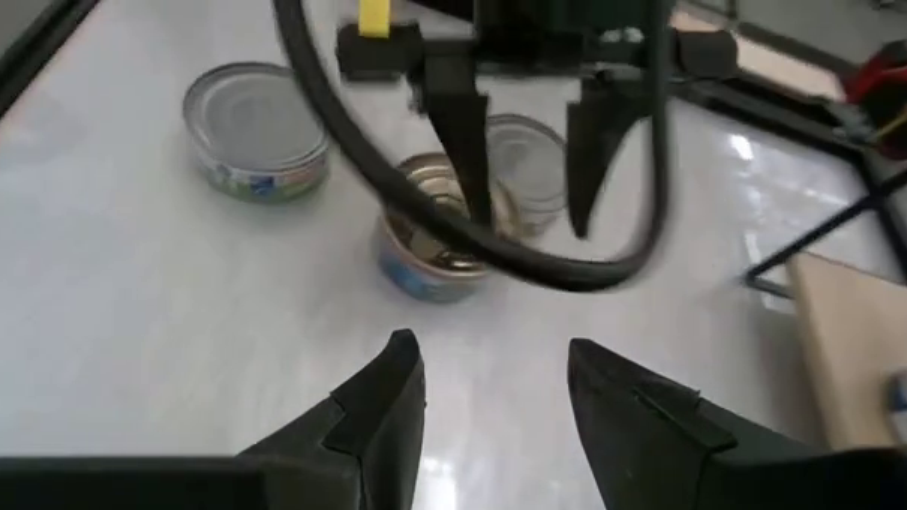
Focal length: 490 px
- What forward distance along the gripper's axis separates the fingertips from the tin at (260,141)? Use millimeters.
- 190 mm more.
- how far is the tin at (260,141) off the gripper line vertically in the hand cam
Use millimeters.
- Move 29 mm up.
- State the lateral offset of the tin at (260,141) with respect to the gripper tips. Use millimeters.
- Probably 123 mm left.
